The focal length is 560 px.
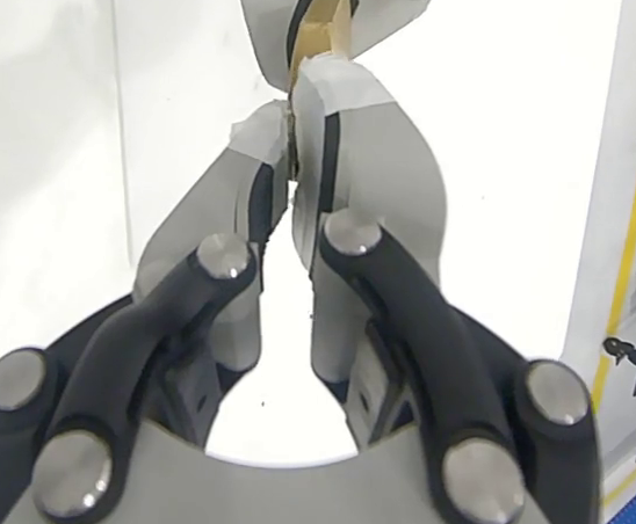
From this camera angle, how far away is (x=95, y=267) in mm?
300

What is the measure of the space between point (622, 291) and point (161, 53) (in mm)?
2578

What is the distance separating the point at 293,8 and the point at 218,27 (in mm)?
132

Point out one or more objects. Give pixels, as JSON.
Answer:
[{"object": "brass padlock", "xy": [329, 13]}, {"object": "key", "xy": [293, 145]}]

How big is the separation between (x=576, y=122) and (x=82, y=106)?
1.310 ft

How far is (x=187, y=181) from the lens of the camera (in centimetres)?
29.9

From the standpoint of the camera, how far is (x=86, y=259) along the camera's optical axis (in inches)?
11.59

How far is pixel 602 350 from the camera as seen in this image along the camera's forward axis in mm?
2595

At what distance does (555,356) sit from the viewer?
0.654 metres

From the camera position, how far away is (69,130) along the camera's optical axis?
251 millimetres

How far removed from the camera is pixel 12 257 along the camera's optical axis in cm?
27.3

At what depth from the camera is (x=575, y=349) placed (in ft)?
7.997

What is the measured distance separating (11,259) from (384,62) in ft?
0.782

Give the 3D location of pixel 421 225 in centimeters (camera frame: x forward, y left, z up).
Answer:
(9.7, -1.8, 0.7)

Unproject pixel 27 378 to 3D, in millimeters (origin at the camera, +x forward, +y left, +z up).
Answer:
(74, 37, -15)
